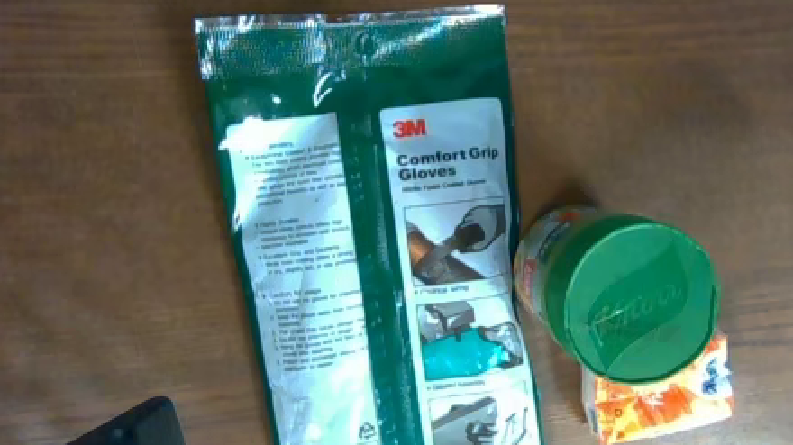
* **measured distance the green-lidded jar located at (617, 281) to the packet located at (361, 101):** 14 cm
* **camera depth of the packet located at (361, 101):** 27 cm
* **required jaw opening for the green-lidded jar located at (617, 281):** 9 cm
